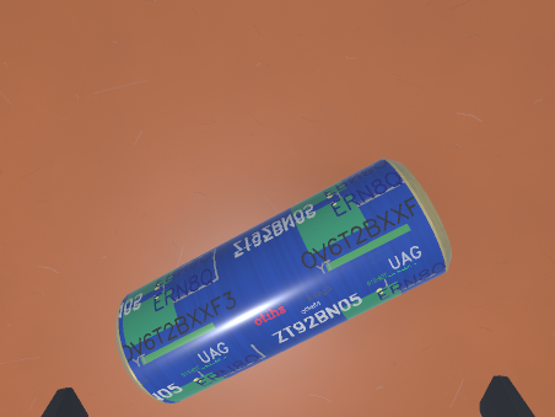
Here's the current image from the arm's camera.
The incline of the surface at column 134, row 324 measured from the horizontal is 38°.
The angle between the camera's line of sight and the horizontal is 83°.
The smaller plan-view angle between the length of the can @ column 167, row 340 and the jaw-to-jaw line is 27°.
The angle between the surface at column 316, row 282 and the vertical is 90°.
